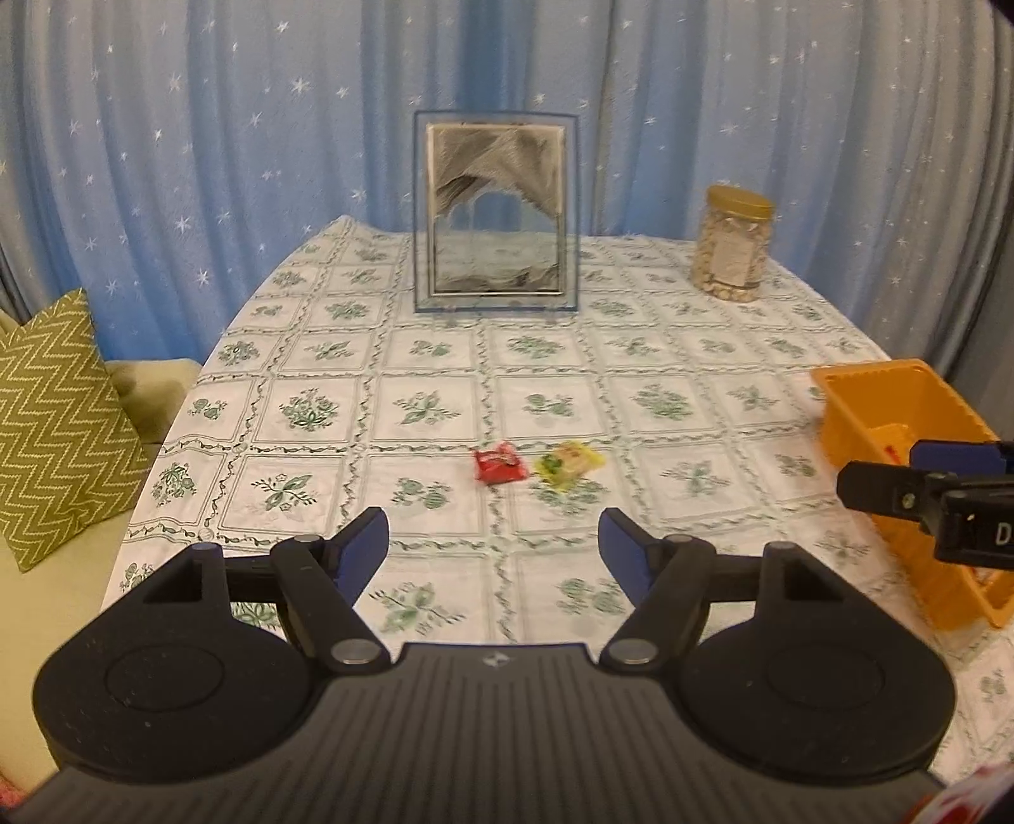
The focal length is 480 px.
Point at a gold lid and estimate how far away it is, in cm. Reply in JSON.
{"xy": [727, 198], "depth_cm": 50.6}
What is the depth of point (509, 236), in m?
0.471
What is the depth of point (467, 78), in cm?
64.0
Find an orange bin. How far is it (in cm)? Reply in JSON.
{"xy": [885, 404], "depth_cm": 35.9}
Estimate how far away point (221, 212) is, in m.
0.699
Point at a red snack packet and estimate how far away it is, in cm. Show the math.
Position in the image: (498, 464)
Endpoints: (476, 467), (520, 459)
Span in the image = √((520 − 476)² + (467 − 459)²) = 45 px
True span ≈ 3.1 cm
Distance = focal length × true span / span in the image = 480 × 3.1 / 45 = 33.1 cm
